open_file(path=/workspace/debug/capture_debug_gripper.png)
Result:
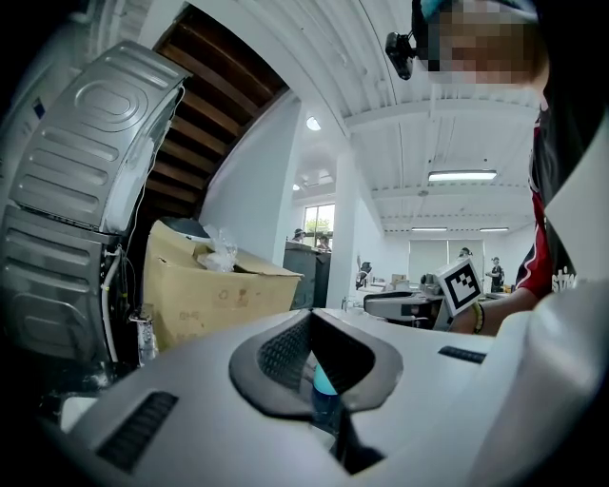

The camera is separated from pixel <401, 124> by 1350 mm.
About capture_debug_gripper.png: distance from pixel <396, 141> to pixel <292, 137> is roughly 1687 mm
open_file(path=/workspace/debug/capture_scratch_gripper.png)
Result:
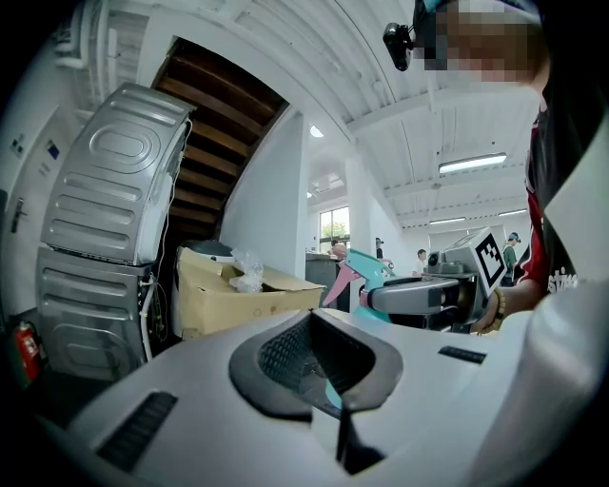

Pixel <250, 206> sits 1547 mm from the camera.
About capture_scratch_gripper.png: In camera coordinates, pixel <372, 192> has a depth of 2647 mm.
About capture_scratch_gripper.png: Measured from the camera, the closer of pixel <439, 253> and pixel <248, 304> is pixel <439, 253>.
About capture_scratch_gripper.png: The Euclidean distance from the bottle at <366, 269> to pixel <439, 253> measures 117 mm.
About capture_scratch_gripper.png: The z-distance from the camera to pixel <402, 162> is 2086 mm.
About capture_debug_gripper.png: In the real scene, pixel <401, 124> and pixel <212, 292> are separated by 2461 mm, point to point.
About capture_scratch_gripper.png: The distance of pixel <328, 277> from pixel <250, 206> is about 1147 mm.
